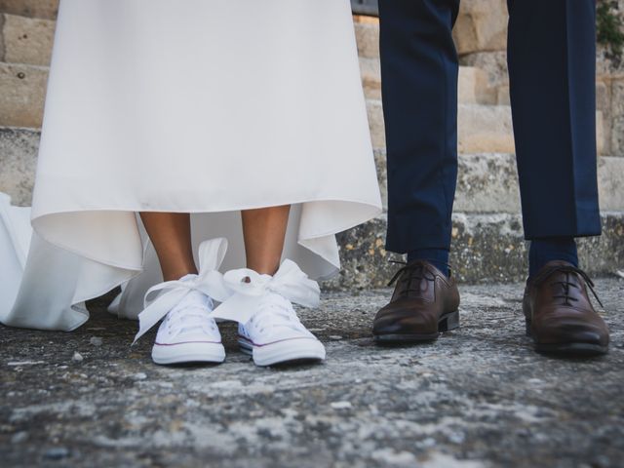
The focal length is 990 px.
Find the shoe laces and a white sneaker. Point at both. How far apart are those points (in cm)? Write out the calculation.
Shoe laces: pixel (566, 283), depth ≈ 139.2 cm
White sneaker: pixel (278, 334), depth ≈ 131.1 cm
Difference in the image plane ≈ 40.7 cm
Depth difference = 139.2 - 131.1 = 8.1 cm
Total distance = √(difference in the image plane² + depth difference²) = √(40.7² + 8.1²) = 41.5 cm
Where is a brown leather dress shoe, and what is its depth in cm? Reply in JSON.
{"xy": [564, 312], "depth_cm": 134.2}
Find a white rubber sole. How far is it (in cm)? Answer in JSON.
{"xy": [284, 351], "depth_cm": 128.7}
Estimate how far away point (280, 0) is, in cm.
140.5
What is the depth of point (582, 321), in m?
1.319
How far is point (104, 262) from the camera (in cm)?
150.9
